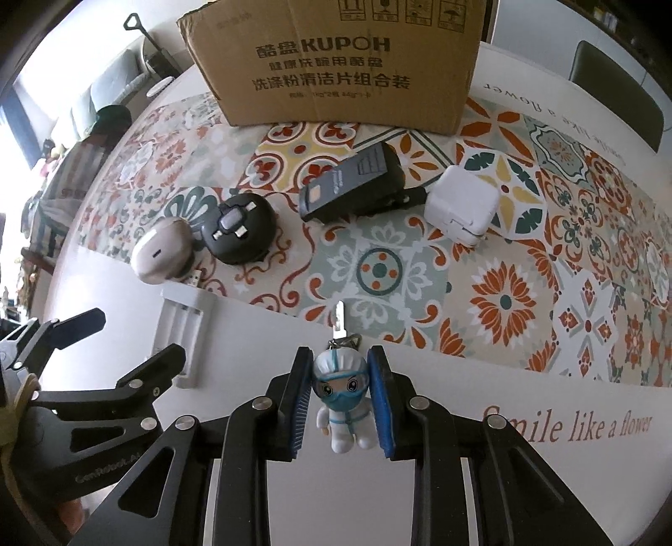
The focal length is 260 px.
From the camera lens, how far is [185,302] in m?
0.16

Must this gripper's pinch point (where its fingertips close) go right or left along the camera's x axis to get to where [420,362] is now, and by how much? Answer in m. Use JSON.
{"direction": "right", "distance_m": 0.047}

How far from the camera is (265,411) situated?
72 millimetres

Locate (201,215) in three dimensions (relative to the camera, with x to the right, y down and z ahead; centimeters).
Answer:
(-12.2, -6.5, 19.9)

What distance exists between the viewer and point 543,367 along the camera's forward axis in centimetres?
13.3

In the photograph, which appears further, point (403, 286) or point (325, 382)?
point (403, 286)

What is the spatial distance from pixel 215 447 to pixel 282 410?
0.03 meters

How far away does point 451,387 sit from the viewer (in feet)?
0.46

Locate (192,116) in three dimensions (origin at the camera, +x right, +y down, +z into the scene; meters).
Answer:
(-0.210, -0.246, 0.261)

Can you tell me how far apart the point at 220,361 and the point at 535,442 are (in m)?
0.23

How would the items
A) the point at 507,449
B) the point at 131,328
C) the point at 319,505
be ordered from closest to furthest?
1. the point at 507,449
2. the point at 319,505
3. the point at 131,328

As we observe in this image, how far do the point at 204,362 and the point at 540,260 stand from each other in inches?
10.29

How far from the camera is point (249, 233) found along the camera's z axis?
157 millimetres

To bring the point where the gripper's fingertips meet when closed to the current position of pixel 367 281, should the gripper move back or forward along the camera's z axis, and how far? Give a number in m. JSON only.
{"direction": "forward", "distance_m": 0.035}

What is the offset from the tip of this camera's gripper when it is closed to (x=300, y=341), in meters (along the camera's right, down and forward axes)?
(-0.026, -0.004, 0.031)

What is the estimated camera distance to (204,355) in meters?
0.17

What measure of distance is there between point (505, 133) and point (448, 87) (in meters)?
0.10

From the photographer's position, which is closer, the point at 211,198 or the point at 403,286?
the point at 403,286

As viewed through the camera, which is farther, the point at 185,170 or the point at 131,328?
the point at 185,170

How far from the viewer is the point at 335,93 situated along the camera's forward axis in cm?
17.1

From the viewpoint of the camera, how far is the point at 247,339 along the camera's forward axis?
164 millimetres

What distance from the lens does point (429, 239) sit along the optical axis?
0.551 feet

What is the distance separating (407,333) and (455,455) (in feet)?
0.34

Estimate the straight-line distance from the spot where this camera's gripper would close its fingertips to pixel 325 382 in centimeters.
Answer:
3.0

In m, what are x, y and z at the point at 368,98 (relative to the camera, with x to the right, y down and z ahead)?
(0.023, -0.157, 0.170)

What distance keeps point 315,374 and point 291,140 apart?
0.21 meters

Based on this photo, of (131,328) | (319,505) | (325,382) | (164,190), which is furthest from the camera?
(164,190)
